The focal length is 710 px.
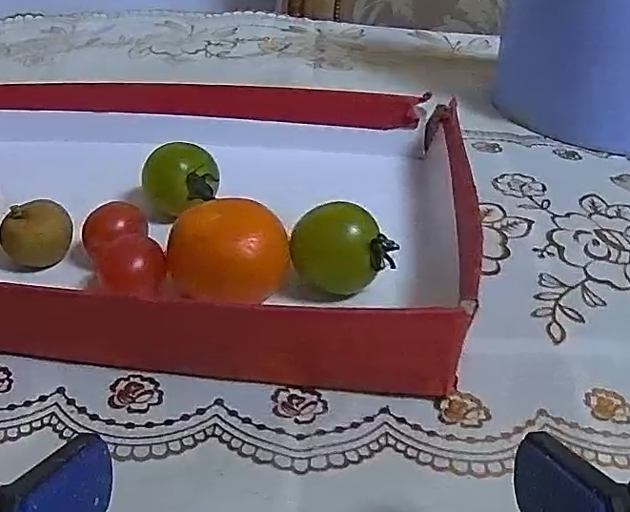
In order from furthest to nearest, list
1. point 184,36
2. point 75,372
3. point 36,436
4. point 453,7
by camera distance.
point 453,7, point 184,36, point 75,372, point 36,436

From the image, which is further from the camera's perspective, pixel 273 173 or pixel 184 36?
pixel 184 36

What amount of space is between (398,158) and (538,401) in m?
0.181

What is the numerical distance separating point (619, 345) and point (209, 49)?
426 mm

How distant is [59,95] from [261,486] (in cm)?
27.3

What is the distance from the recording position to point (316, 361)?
0.219 meters

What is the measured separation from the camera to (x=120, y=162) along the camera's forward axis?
362mm

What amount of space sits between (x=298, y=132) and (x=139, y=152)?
0.281ft

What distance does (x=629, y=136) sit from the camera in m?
0.420

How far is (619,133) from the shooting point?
0.420 m

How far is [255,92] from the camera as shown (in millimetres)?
371

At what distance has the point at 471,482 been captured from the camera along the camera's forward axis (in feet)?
0.644

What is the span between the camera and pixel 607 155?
1.384 feet

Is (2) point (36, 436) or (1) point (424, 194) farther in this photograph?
(1) point (424, 194)

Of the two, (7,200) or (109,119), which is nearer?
(7,200)

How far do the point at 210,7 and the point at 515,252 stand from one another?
31.25 inches

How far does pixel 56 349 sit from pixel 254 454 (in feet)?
0.253

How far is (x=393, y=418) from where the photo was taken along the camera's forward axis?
0.219 metres

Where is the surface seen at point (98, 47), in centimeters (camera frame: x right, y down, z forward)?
(-18.2, -17.7, 56.6)

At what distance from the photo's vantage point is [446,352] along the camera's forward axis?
0.215 m

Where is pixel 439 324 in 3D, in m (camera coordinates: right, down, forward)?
(0.037, 0.020, 0.209)

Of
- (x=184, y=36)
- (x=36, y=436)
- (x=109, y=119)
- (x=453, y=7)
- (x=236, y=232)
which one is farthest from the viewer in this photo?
(x=453, y=7)

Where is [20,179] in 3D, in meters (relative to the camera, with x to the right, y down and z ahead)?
(-0.151, -0.040, 0.344)
